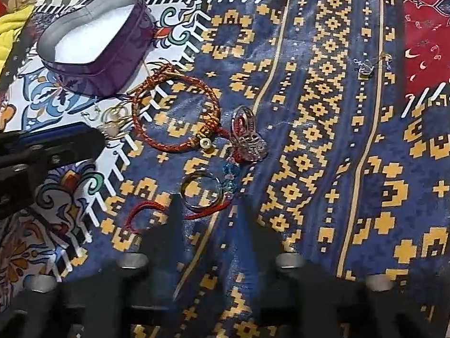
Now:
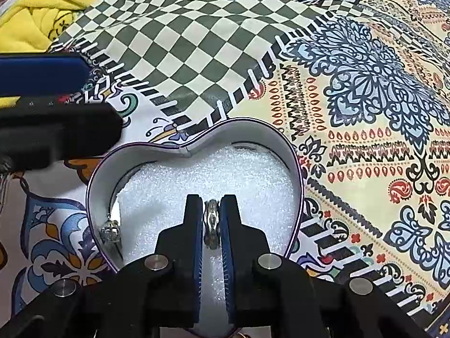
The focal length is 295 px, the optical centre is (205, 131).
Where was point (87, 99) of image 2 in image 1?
[48, 27]
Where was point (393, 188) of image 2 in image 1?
out of view
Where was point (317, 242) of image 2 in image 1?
[182, 1]
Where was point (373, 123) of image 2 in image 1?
out of view
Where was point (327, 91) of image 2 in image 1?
out of view
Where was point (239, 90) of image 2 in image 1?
out of view
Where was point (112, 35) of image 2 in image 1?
out of view
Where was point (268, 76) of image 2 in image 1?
out of view
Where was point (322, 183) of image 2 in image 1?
out of view
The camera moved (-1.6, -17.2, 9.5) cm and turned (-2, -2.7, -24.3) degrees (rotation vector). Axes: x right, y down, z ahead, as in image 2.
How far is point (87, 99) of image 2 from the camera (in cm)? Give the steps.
Same point in image 1: (48, 27)
Lens distortion: too large to triangulate
Estimated depth ≈ 20.0 cm
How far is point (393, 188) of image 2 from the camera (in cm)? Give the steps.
Same point in image 1: out of view, so can't triangulate
Estimated depth ≈ 13.1 cm
